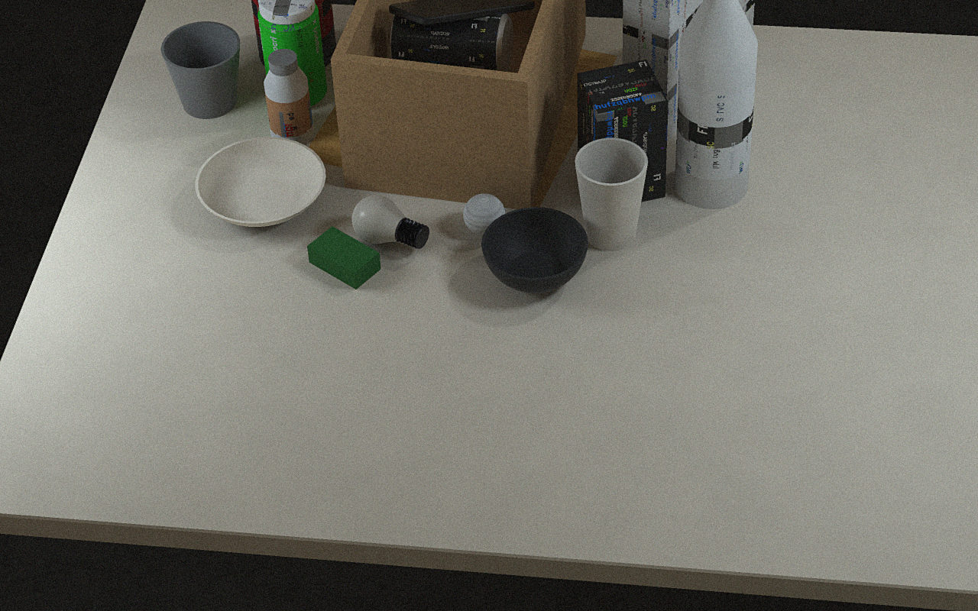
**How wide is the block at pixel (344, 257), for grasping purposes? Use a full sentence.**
Measured across, the block at pixel (344, 257) comes to 0.04 metres.

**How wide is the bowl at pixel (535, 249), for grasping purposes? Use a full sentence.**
Measured across, the bowl at pixel (535, 249) comes to 0.10 metres.

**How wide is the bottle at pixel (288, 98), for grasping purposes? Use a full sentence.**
Measured across, the bottle at pixel (288, 98) comes to 0.05 metres.

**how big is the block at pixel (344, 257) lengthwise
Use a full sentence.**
A ruler laid along the block at pixel (344, 257) would read about 0.07 metres.

